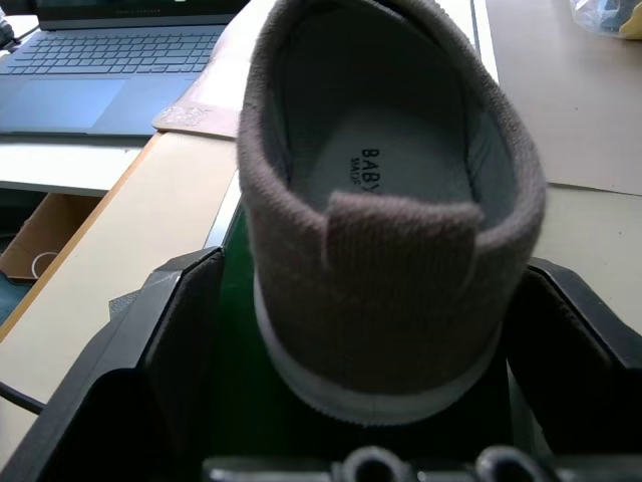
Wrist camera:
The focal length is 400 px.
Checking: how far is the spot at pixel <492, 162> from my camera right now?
Approx. 8 centimeters.
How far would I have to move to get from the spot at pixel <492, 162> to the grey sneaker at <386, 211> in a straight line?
Approx. 4 centimeters.
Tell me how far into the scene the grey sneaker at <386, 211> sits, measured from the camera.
Approx. 5 centimeters.
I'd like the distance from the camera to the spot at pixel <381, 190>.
Approx. 10 centimeters.
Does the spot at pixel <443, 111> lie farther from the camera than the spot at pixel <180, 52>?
No.
